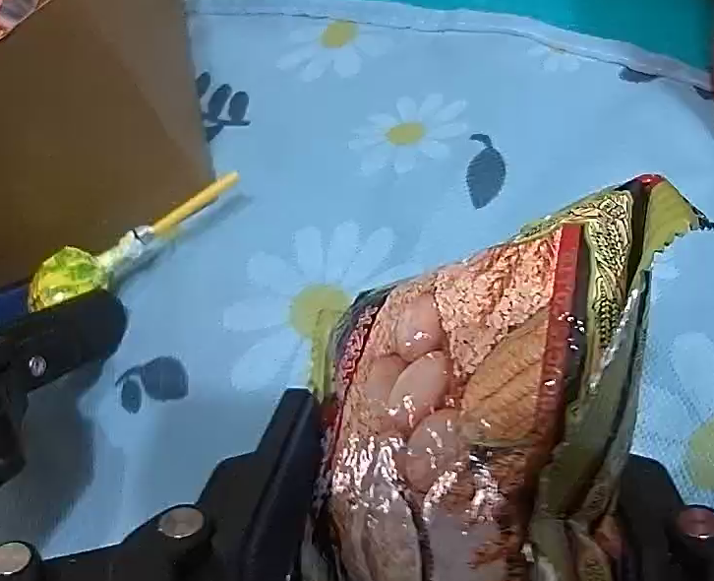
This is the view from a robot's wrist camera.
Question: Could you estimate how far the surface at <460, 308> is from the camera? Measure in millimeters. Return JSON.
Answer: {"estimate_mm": 85}

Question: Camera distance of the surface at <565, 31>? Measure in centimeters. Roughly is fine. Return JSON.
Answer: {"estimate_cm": 18}

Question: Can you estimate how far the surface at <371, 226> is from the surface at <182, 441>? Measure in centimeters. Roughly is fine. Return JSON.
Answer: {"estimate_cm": 8}

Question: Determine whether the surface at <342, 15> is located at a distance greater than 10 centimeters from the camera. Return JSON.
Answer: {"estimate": true}

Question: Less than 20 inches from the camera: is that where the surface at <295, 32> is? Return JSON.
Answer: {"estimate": true}

